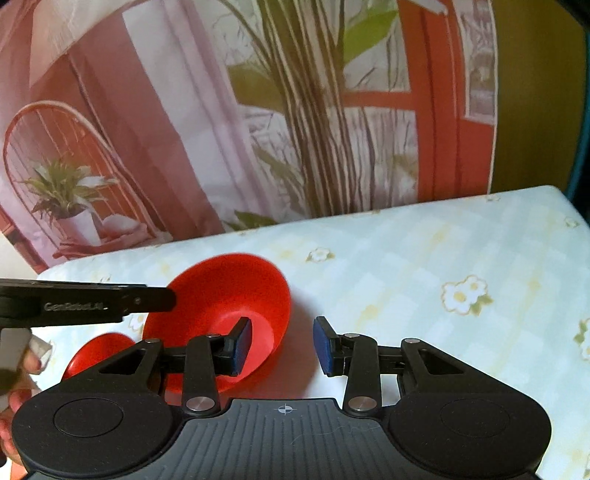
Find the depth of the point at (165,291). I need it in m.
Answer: 0.18
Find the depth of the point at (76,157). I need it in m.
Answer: 0.34
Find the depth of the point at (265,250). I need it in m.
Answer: 0.30
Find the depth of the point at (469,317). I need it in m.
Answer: 0.17
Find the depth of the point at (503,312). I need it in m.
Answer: 0.17
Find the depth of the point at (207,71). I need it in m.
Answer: 0.25
